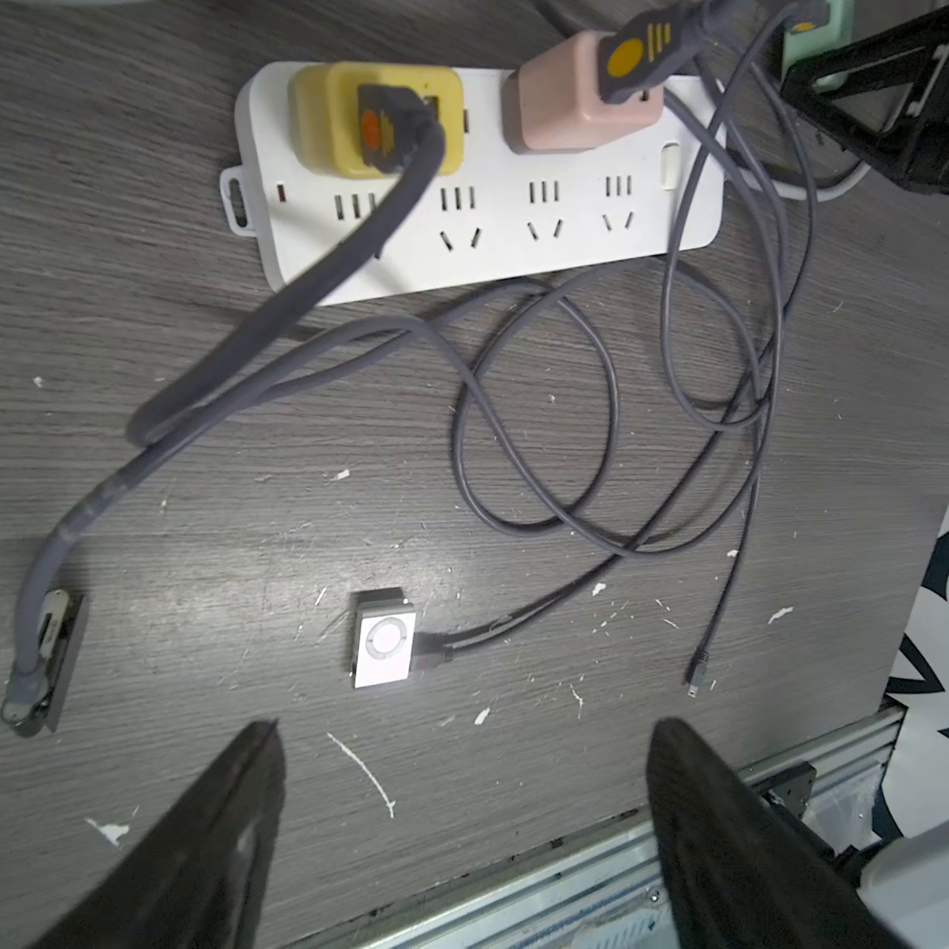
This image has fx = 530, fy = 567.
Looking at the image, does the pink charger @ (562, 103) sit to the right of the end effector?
Yep.
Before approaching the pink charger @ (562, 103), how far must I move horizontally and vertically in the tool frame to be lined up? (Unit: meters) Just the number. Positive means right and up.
[0.036, 0.106]
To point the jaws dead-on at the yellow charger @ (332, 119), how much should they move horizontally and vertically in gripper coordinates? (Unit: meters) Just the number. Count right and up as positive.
[-0.033, 0.098]
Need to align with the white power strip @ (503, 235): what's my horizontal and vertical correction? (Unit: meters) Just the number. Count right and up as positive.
[0.020, 0.064]
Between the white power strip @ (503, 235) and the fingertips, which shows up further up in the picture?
The white power strip @ (503, 235).
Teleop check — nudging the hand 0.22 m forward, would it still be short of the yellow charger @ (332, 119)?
Nope.
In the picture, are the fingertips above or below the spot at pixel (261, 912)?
Above.
